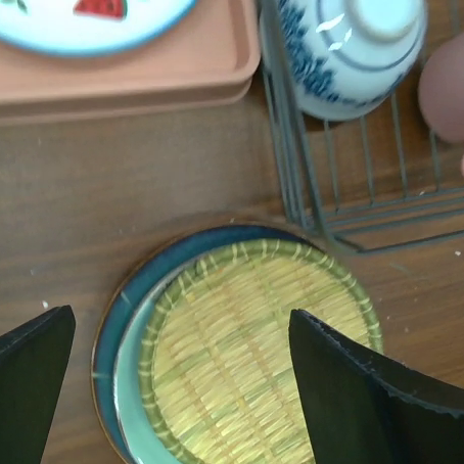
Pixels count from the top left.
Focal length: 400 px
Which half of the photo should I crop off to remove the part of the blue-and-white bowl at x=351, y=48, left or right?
right
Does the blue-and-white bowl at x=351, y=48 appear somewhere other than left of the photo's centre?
yes
